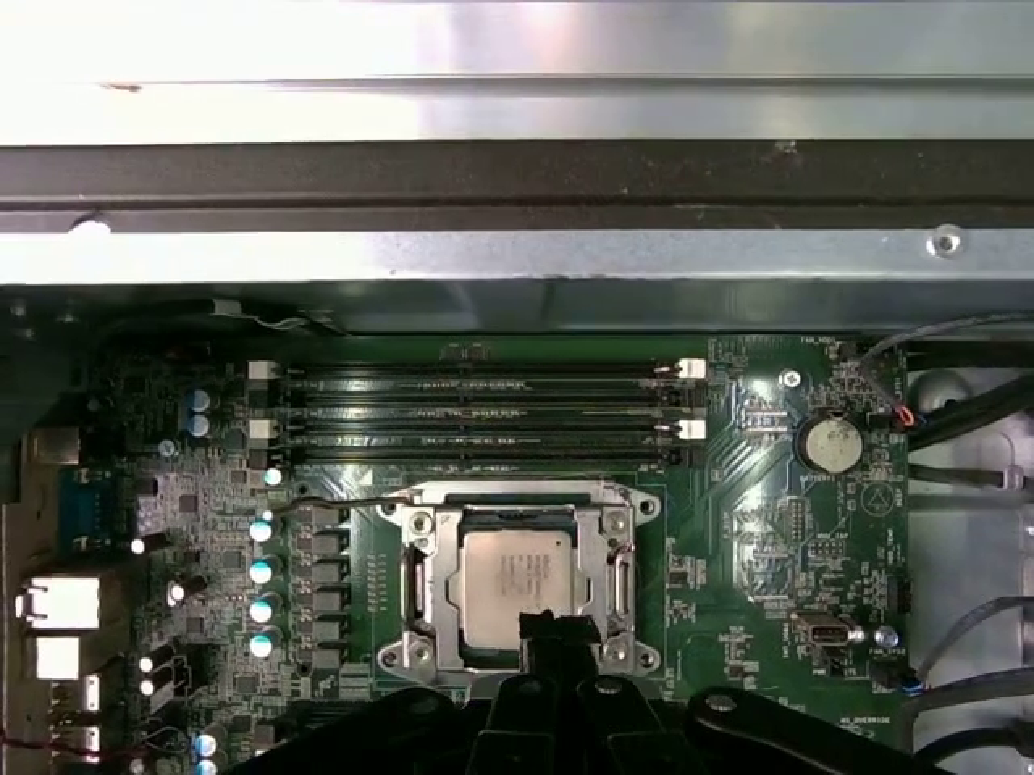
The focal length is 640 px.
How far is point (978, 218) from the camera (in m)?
0.085
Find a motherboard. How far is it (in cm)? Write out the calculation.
Pixel: (340, 515)
Edges: (62, 557), (905, 547)
Size in the image = sqrt((905 - 62)^2 + (557 - 547)^2) = 843 px
Actual size ≈ 30.2 cm
Distance = focal length * actual size / size in the image = 640 * 30.2 / 843 = 22.9 cm
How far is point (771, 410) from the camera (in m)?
0.233
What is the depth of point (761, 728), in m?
0.098
